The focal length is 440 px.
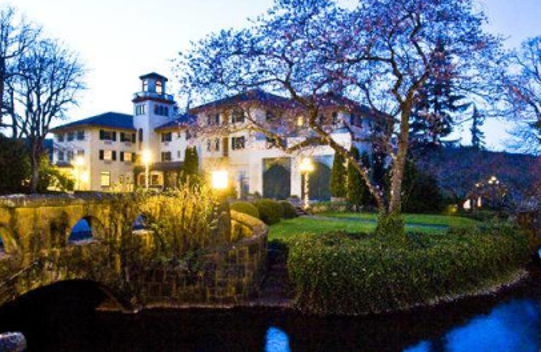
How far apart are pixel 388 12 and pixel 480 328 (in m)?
9.33

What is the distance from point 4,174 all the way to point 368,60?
24549 mm

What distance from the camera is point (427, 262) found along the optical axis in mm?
12003

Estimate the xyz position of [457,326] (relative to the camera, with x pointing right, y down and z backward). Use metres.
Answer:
(4.82, 3.84, -10.53)

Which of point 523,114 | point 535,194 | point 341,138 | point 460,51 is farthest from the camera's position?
point 341,138

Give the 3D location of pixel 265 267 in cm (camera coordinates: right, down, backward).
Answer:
(-6, 291, -1409)

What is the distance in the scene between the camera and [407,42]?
1351cm

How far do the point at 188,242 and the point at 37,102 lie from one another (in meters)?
25.9

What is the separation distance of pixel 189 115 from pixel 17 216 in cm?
797

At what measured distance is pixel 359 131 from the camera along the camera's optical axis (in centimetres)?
3012

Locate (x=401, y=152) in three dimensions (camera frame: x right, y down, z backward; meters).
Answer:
(4.55, -0.81, -14.53)

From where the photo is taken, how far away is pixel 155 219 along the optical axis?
12.8m

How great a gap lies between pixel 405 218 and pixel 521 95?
38.2 feet

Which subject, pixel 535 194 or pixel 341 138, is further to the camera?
pixel 341 138

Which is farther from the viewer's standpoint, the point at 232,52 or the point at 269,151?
the point at 269,151

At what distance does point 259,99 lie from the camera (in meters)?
15.7

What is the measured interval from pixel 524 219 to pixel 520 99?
6.30 metres

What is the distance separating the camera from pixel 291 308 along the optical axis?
39.3 feet

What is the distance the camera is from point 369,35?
13.5m

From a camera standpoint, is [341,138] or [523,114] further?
[341,138]

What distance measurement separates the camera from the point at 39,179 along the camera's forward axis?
3296 centimetres

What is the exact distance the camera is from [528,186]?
26.1 metres

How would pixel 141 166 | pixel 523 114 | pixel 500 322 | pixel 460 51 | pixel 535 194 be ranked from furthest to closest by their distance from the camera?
pixel 141 166 → pixel 535 194 → pixel 523 114 → pixel 460 51 → pixel 500 322
